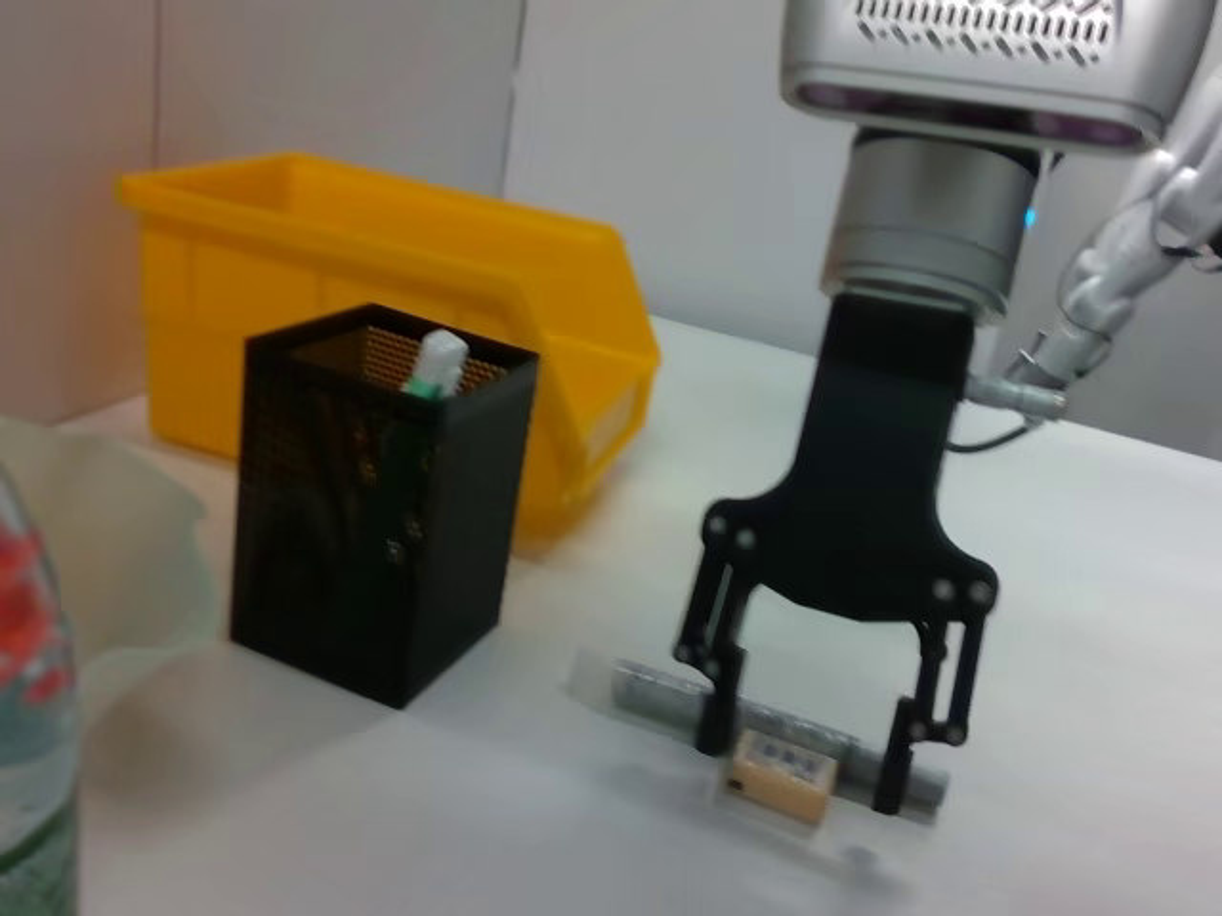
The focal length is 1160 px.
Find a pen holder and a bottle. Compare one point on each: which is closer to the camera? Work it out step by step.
Pen holder: at (379, 491), depth ≈ 35.9 cm
Bottle: at (41, 724), depth ≈ 20.4 cm
Comparison: 20.4 < 35.9
Closer: bottle
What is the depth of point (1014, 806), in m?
0.39
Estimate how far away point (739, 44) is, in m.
0.86
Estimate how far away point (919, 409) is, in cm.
30.3
